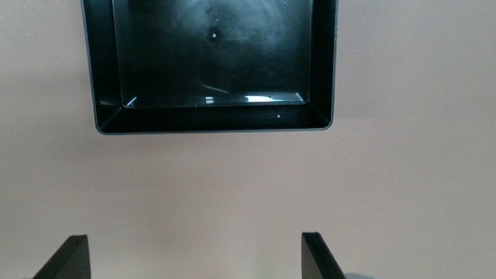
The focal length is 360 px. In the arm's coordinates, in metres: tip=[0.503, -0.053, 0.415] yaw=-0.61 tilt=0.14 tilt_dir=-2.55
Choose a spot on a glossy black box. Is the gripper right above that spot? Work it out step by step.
Glossy black box: at (212, 33)
Where the gripper would land: (223, 80)
Offset right in the picture: about -0.016 m
Offset up in the picture: about 0.075 m
Picture right, in the arm's axes = (cos(yaw), sin(yaw)) = (cos(-0.61), sin(-0.61)) = (0.820, -0.573)
Picture up, in the arm's axes = (-sin(yaw), cos(yaw)) = (0.573, 0.820)
Move = offset right * picture right + offset up * picture up = -0.016 * (0.820, -0.573) + 0.075 * (0.573, 0.820) = (0.030, 0.071) m
Goal = tip + move = (0.503, -0.053) + (0.030, 0.071) = (0.533, 0.018) m
Length of the move = sqrt(0.030^2 + 0.071^2) = 0.077 m
Lined up (within 0.02 m)? 0.077 >= 0.02, so no
